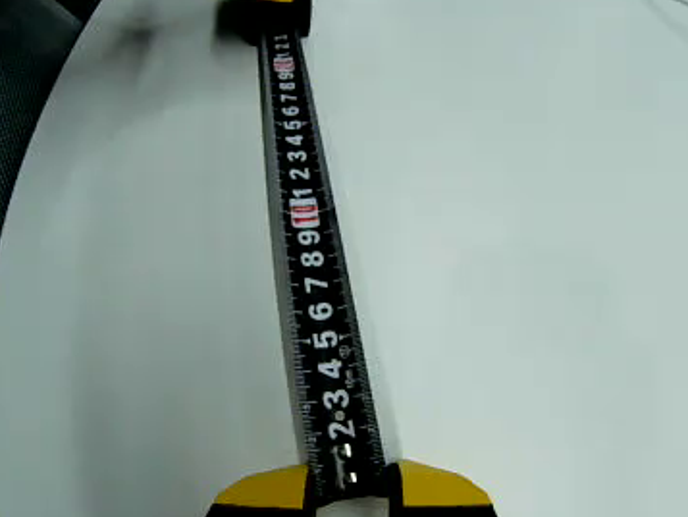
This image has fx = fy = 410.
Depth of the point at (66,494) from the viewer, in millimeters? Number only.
119
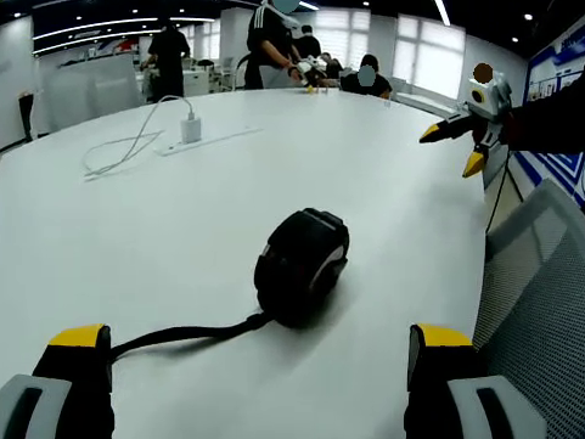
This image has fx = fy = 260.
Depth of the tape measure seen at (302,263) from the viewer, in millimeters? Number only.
173
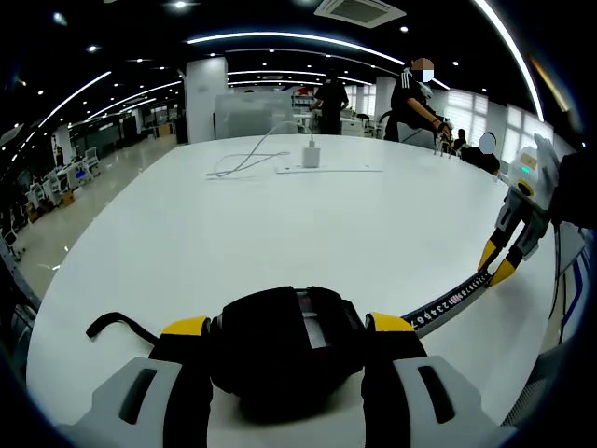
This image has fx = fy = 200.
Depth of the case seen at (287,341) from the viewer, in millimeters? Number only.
66
